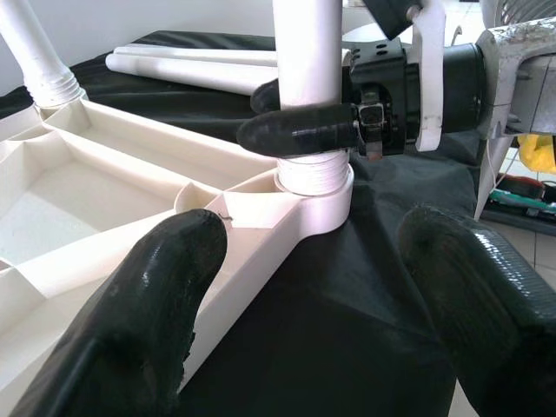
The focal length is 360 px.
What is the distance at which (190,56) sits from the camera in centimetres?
43.4

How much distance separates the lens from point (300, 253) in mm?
236

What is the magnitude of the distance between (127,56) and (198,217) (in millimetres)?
459

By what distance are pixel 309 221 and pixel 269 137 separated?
0.069m

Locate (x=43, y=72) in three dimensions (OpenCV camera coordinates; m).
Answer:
(-0.221, -0.127, 0.326)

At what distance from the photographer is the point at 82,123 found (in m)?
0.352

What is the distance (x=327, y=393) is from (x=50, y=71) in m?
0.357

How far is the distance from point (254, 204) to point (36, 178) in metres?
0.215

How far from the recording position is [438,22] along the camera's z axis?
0.160 m

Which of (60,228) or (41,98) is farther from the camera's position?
(41,98)

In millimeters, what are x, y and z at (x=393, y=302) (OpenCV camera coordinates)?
(65, 54, 204)

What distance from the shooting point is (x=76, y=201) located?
27.4 cm

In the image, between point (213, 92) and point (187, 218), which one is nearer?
point (187, 218)

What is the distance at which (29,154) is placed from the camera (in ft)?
1.016

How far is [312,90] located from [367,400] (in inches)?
6.13

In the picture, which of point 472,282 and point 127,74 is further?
point 127,74

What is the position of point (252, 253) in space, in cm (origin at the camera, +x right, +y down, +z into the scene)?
(-1.6, 2.4, 19.4)

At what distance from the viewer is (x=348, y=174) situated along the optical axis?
0.237m

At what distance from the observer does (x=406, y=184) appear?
278mm

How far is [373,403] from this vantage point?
0.165 meters

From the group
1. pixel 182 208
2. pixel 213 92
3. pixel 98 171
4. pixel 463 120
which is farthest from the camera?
pixel 213 92

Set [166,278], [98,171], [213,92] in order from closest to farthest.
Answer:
[166,278] → [98,171] → [213,92]

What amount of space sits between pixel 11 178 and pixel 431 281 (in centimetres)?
33.9
